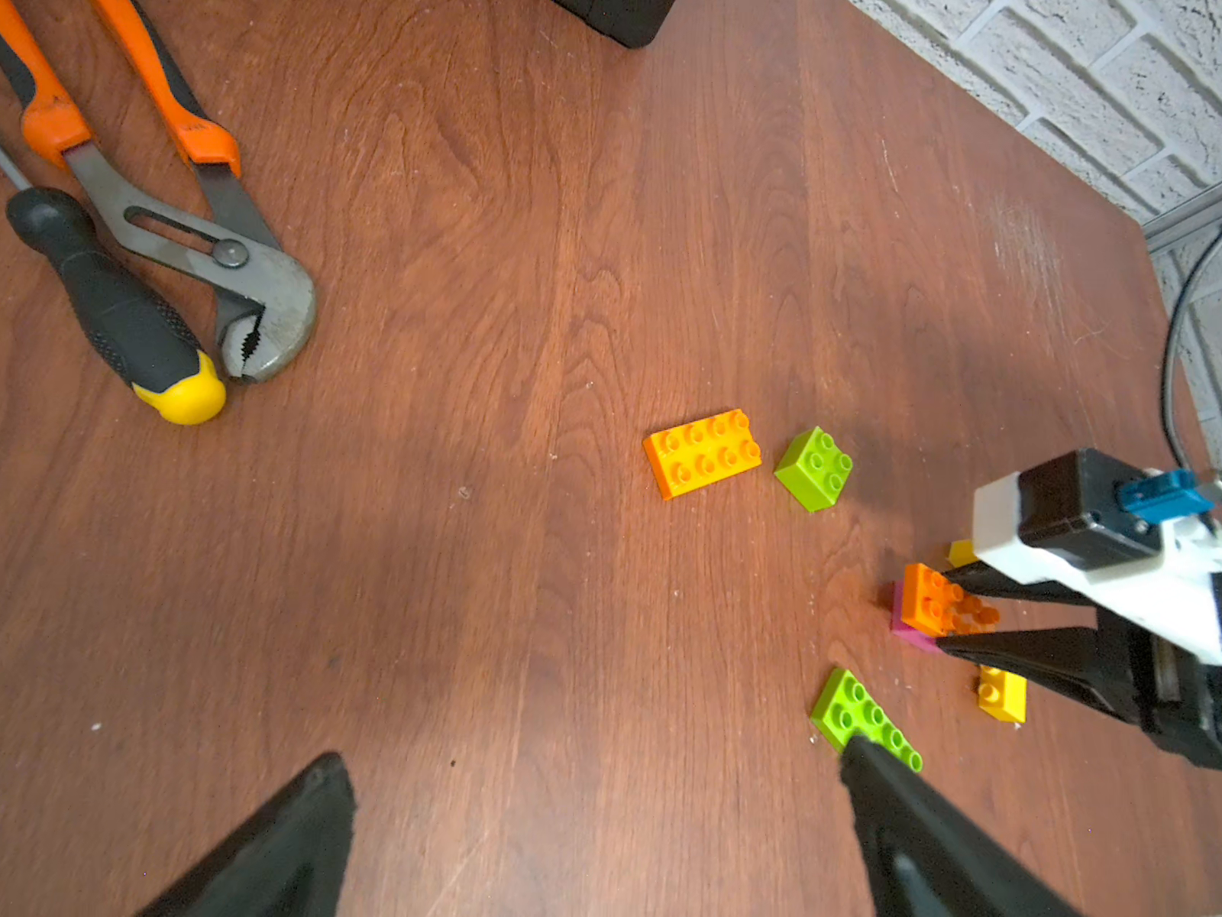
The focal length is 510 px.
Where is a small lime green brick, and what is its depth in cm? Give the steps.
Location: (812, 472)
Opposite edges: (790, 443), (838, 494)
Size in the image = sqrt((838 - 790)^2 + (494 - 443)^2) = 70 px
Real size ≈ 3.8 cm
Depth = focal length * real size / size in the image = 510 * 3.8 / 70 = 27.7 cm
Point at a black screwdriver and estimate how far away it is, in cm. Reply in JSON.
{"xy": [140, 335], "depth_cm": 17.2}
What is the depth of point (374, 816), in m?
0.185
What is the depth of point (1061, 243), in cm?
55.5
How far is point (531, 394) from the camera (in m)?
0.252
